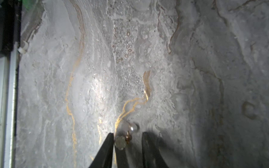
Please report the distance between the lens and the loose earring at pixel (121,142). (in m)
around 0.100 metres
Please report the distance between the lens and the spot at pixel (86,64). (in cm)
around 12.1 centimetres
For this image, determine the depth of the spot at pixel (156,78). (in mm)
around 110 millimetres
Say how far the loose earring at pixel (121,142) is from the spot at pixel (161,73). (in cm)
around 7.7 centimetres
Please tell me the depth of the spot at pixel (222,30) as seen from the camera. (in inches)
around 4.4 inches
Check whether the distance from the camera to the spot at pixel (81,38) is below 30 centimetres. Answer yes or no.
yes
